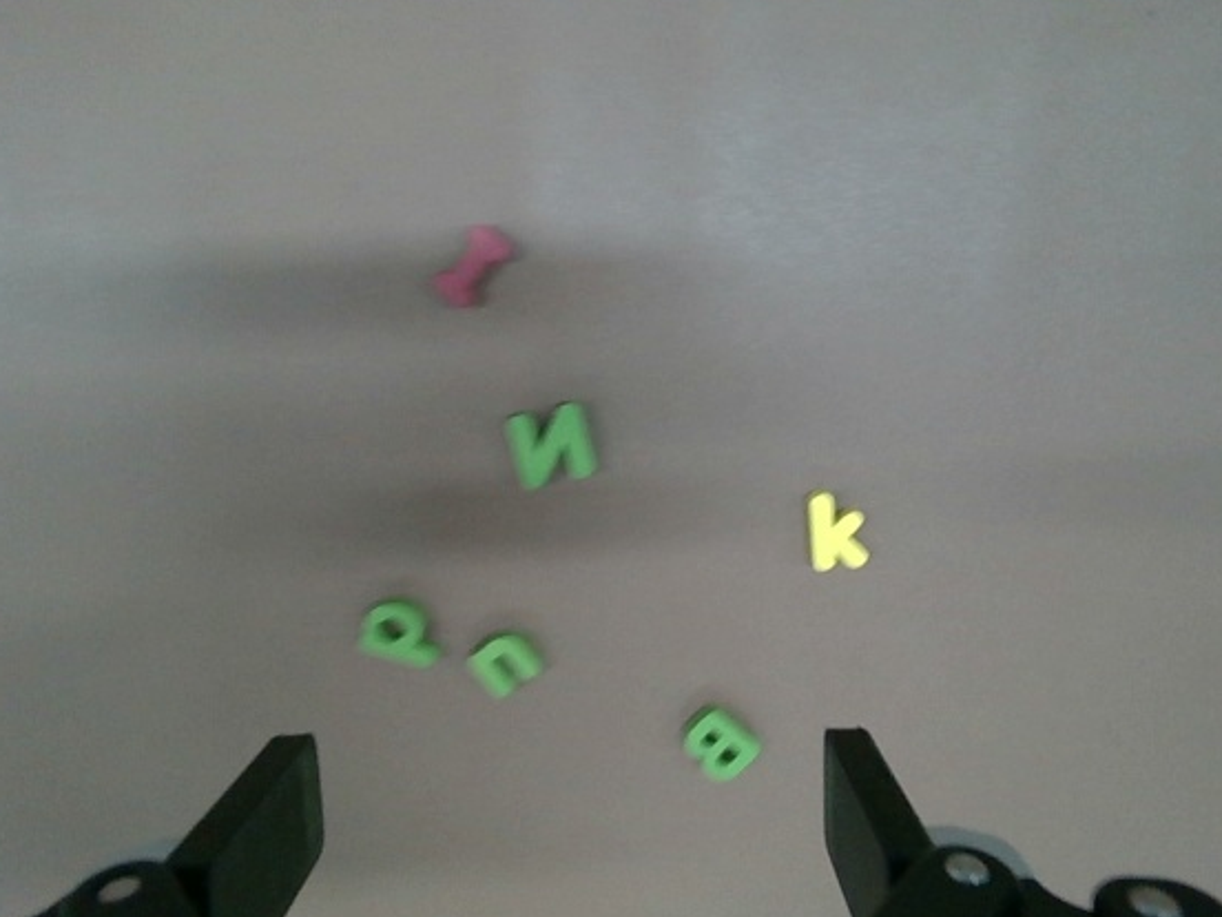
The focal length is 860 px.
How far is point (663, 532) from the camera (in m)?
0.36
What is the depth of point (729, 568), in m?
0.37
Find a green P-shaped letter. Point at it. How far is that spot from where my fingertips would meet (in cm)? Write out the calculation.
Where the fingertips would meet: pixel (575, 743), depth ≈ 16.4 cm
Green P-shaped letter: pixel (397, 625), depth ≈ 37.3 cm
Ahead = object depth - fingertip depth = 37.3 - 16.4 = 20.9 cm
Right of the fingertips ≈ -9.1 cm
Down from the fingertips ≈ 2.5 cm
Straight-line distance = sqrt(ahead^2 + right^2 + down^2) = sqrt(20.9^2 + (-9.1)^2 + 2.5^2) = 22.9 cm
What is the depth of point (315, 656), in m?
0.37
